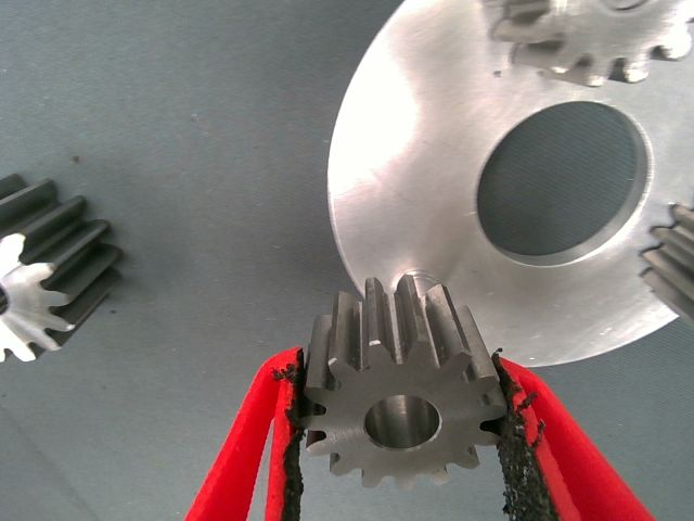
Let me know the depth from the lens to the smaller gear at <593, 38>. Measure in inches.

3.3 in

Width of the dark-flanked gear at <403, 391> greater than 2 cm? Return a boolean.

True

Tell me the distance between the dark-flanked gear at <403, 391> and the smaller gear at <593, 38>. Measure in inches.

3.1 in

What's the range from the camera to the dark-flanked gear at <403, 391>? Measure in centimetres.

8.0 cm

